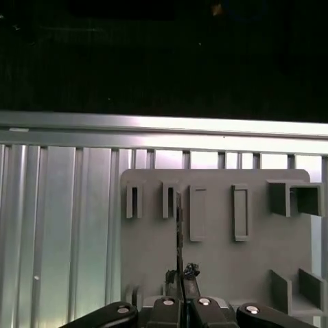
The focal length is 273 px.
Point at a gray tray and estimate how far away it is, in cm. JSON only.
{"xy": [218, 267], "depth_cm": 29.1}
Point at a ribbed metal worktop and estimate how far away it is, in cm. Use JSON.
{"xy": [47, 226], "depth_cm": 29.5}
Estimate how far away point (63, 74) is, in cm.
109.3
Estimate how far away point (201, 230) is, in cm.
28.3
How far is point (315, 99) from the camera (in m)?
1.117
